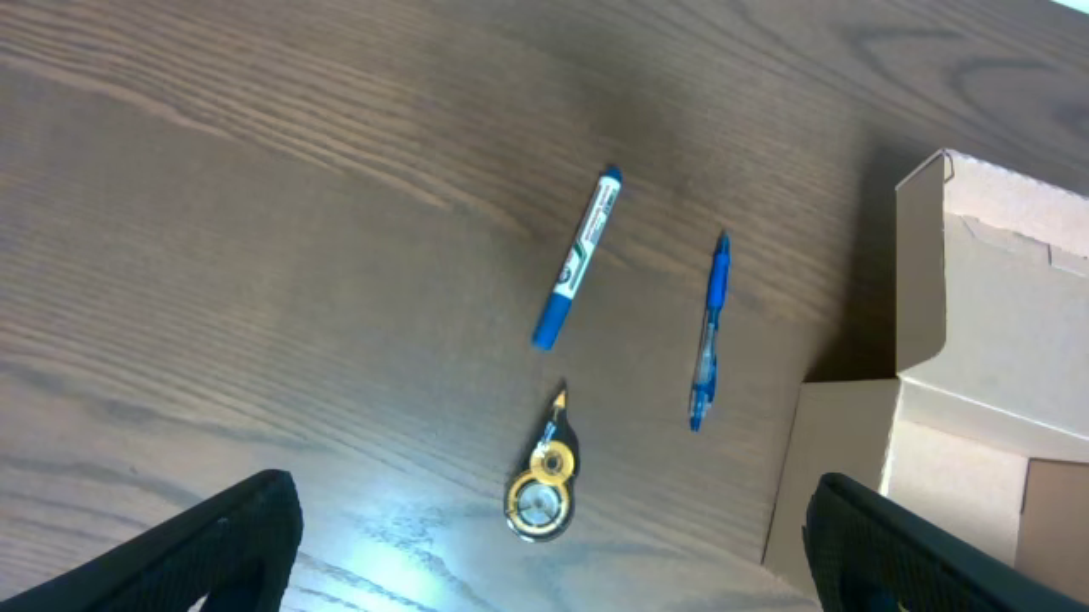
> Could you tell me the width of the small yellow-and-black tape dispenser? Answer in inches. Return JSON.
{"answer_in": 1.5}
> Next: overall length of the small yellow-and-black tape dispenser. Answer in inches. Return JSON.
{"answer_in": 3.7}
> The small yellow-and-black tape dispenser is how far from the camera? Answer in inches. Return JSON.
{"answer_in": 14.3}
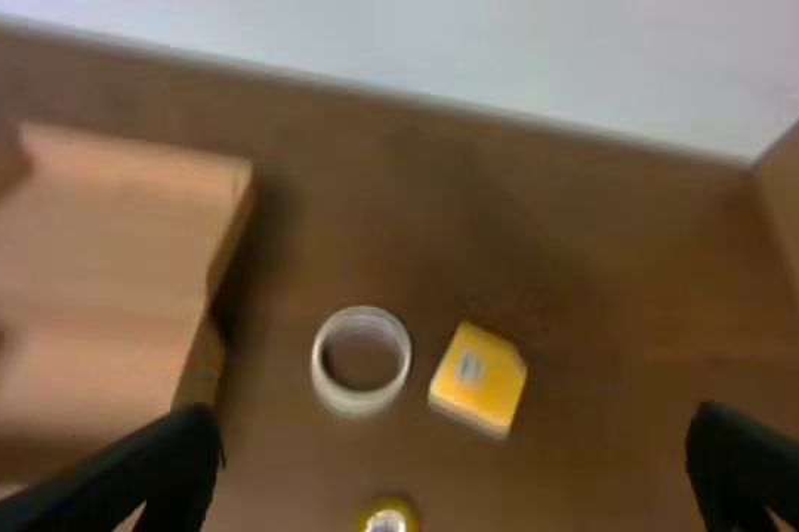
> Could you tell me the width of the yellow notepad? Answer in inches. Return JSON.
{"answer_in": 3.3}
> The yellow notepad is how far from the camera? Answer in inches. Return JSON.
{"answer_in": 18.3}
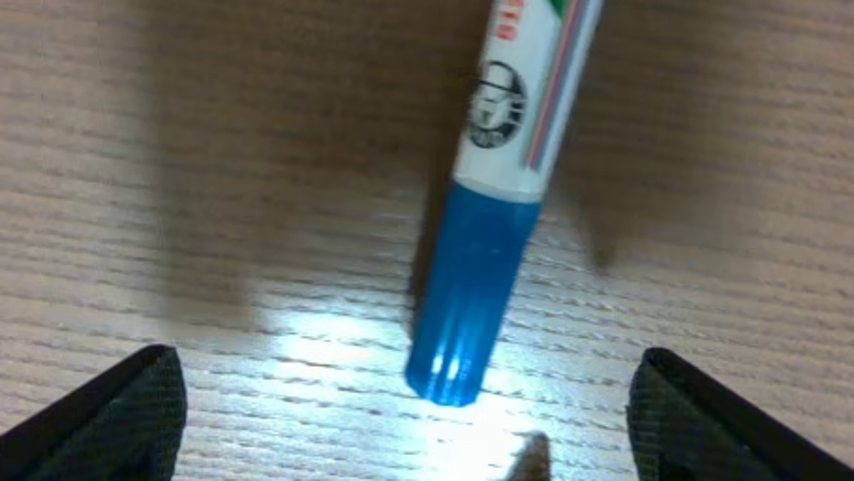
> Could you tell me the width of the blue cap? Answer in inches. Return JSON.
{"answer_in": 0.5}
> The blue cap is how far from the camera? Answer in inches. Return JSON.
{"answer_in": 3.7}
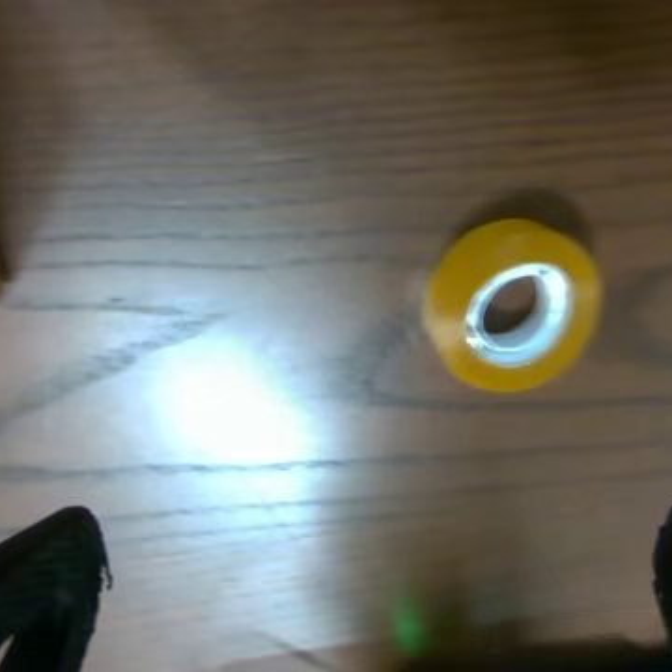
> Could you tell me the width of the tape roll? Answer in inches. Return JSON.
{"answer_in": 2.2}
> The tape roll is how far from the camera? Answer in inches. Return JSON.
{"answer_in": 7.5}
